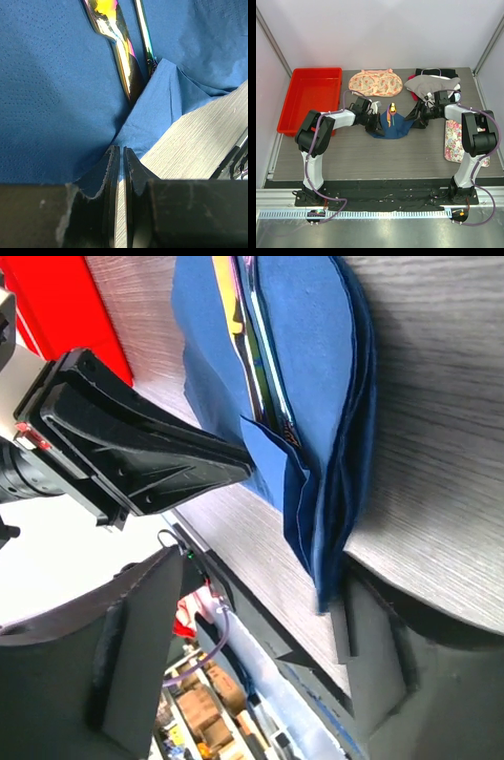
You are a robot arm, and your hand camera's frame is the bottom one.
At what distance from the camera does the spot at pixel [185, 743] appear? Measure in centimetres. 364 centimeters
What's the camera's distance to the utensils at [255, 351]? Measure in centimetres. 19 centimeters
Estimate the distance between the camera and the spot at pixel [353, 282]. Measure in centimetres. 13 centimeters
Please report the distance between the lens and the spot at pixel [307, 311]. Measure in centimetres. 15 centimeters
